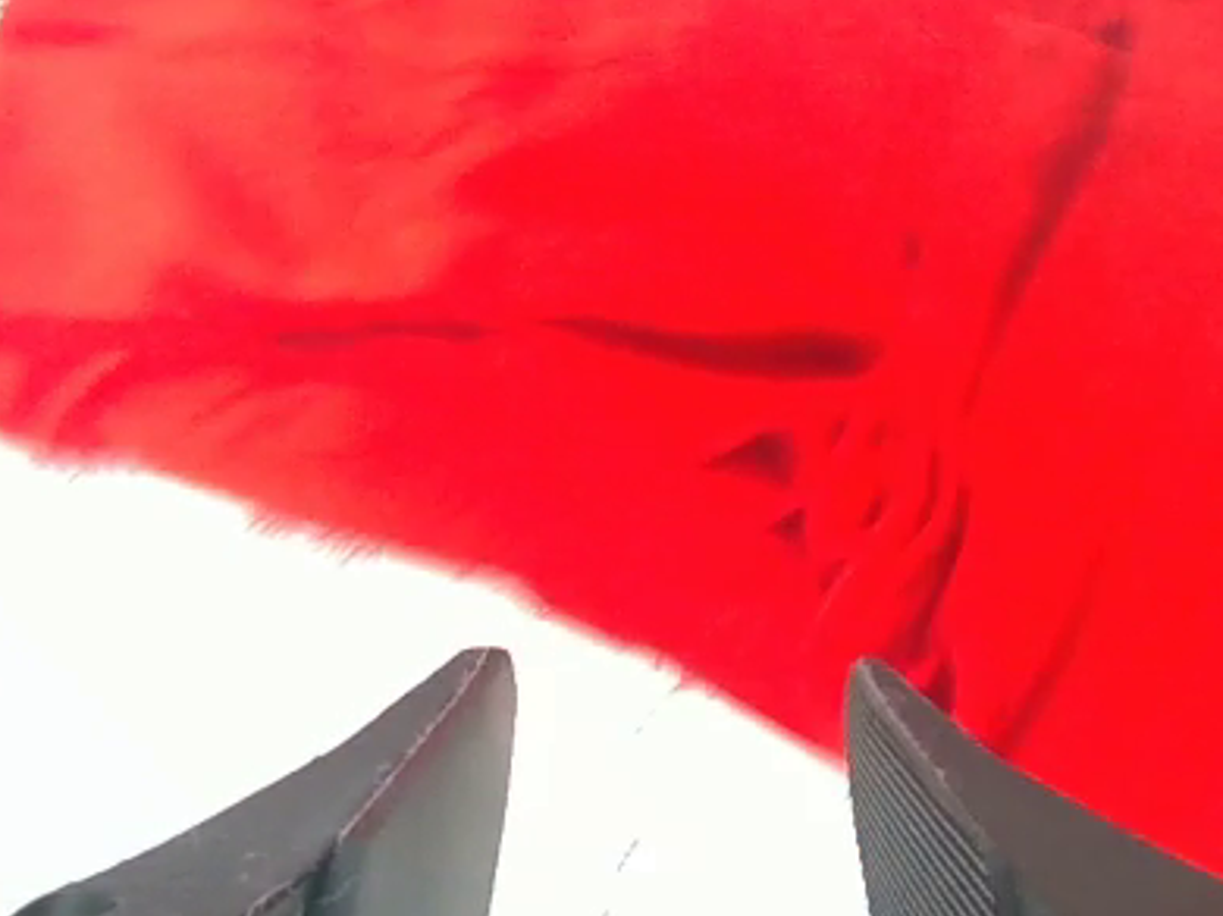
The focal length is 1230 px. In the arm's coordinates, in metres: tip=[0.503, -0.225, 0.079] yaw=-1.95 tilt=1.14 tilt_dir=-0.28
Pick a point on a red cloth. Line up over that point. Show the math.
Red cloth: pixel (1058, 261)
Going straight down, the gripper lands at: (745, 726)
Gap right in the image ~ 0.053 m
Gap up in the image ~ 0.073 m
Image right, in the arm's axes = (cos(yaw), sin(yaw)) = (cos(-1.95), sin(-1.95)) = (-0.370, -0.929)
Image up, in the arm's axes = (-sin(yaw), cos(yaw)) = (0.929, -0.370)
Move = gap right * image right + gap up * image up = 0.053 * (-0.370, -0.929) + 0.073 * (0.929, -0.370) = (0.048, -0.076) m
Goal = tip + move = (0.503, -0.225) + (0.048, -0.076) = (0.551, -0.301) m
Distance to move = sqrt(0.048**2 + (-0.076)**2) = 0.090 m
Lined up already (within 0.02 m)? 0.090 >= 0.02, so no
